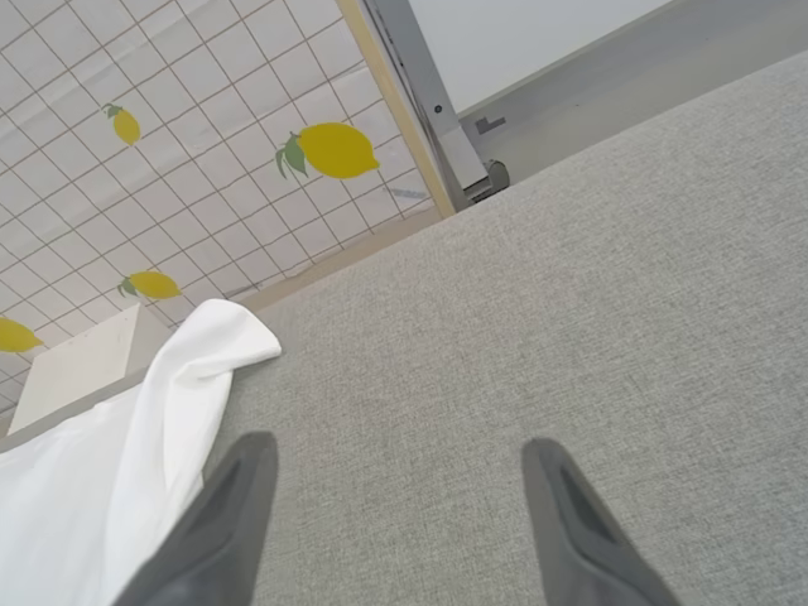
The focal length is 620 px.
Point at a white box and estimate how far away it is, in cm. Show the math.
Pixel: (81, 366)
Edge pixels: (19, 398), (166, 325)
Span in the image = √((166 - 19)² + (398 - 325)²) = 164 px
True span ≈ 23.7 cm
Distance from the camera = focal length × true span / span in the image = 620 × 23.7 / 164 = 89.6 cm
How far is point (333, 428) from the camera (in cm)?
27.3
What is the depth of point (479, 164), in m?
0.832
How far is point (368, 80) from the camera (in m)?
0.695
